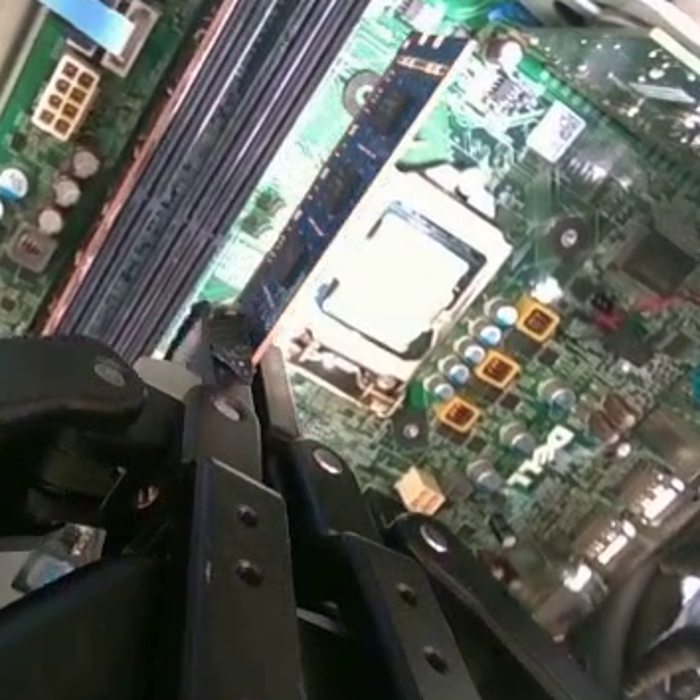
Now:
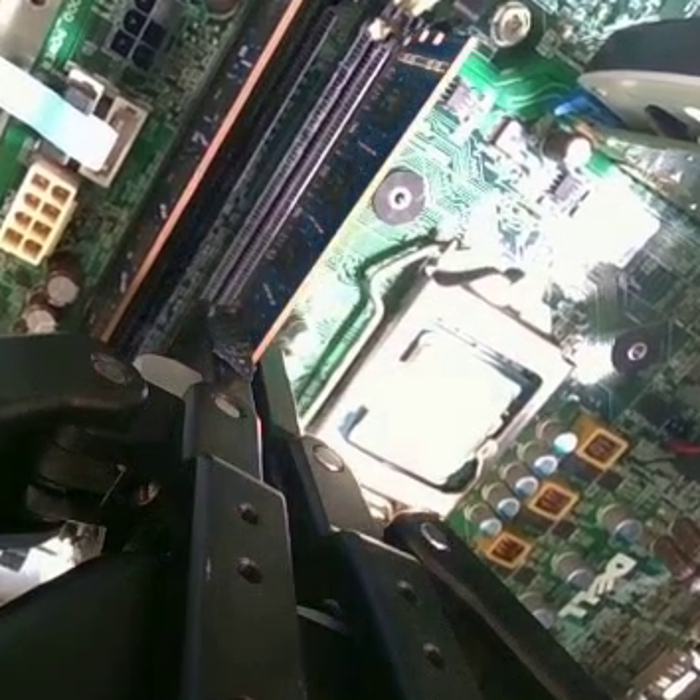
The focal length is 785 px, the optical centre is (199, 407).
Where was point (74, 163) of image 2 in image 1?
[99, 51]
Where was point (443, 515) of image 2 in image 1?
[404, 381]
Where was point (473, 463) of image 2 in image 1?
[429, 333]
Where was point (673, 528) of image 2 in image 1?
[604, 404]
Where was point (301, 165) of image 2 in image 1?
[283, 63]
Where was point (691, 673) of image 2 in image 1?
[621, 537]
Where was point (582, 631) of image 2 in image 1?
[527, 499]
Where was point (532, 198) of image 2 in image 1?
[477, 98]
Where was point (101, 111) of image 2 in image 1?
[122, 9]
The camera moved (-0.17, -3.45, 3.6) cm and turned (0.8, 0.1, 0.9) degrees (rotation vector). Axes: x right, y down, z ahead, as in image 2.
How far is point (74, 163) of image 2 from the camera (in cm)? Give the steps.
Same point in image 1: (99, 51)
Lens distortion: small
Without the rotation = (99, 51) rotated by (-0.8, -0.1, -0.9) degrees = (93, 66)
Parallax in y = 66 - 163 = -97 px
Pixels from centre = 66 - 407 = -341 px
Depth = (focal length × move down - pixels from centre × move ahead) / parallax = (785 × (-3.45) - (-341) × 3.6) / (-97) = (-2708.25 - (-1227.6)) / (-97) = -1480.65 / (-97) = 15.3 cm
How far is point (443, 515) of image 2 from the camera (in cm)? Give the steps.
Same point in image 1: (404, 381)
Lens distortion: small
Without the rotation = (404, 381) rotated by (-0.8, -0.1, -0.9) degrees = (402, 389)
Parallax in y = 389 - 515 = -126 px
Pixels from centre = 389 - 407 = -18 px
Depth = (focal length × move down - pixels from centre × move ahead) / parallax = (785 × (-3.45) - (-18) × 3.6) / (-126) = (-2708.25 - (-64.8)) / (-126) = -2643.45 / (-126) = 21.0 cm
